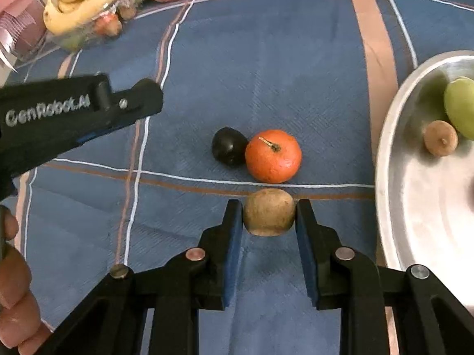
If a caption for this image read 'the brown fruit seen at [441, 140] is on the left, the orange seen at [272, 155] is on the right', would the caption contain an error? yes
Scanning the picture right to left like Arabic text, which would you reach first, the orange seen at [272, 155] or the brown fruit seen at [441, 140]? the brown fruit
If the image is split into two equal columns numbered 0 and 1 from the left, which holds the metal bowl seen at [439, 218], column 0 or column 1? column 1
